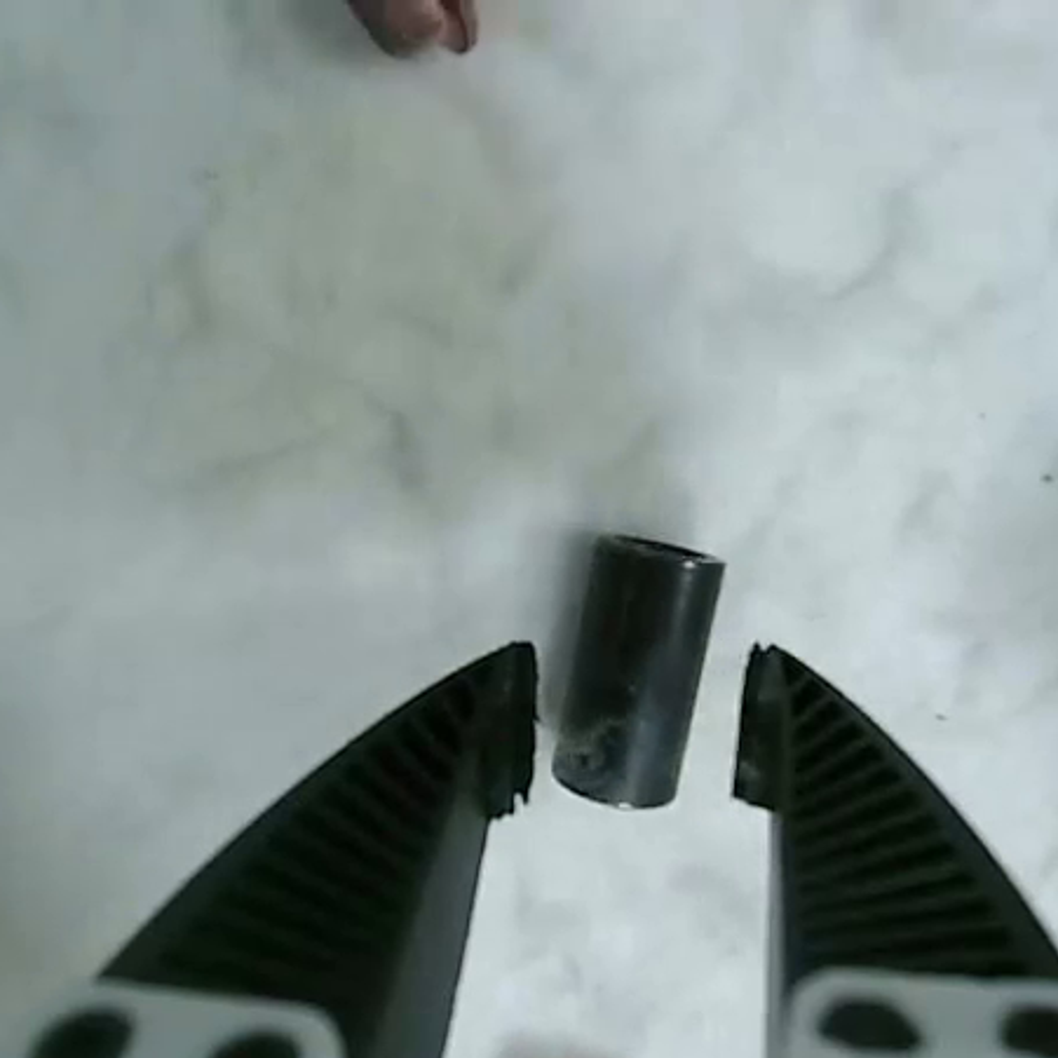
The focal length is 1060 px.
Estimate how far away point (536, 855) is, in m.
0.15
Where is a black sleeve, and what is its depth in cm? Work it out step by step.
Position in the image: (636, 665)
Edges: (603, 804), (660, 543)
Size in the image = √((660 − 603)² + (804 − 543)²) = 267 px
Physical size ≈ 3.5 cm
Distance = focal length × physical size ÷ size in the image = 1060 × 3.5 ÷ 267 = 13.9 cm
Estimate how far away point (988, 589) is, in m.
0.15
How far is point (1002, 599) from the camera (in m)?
0.16
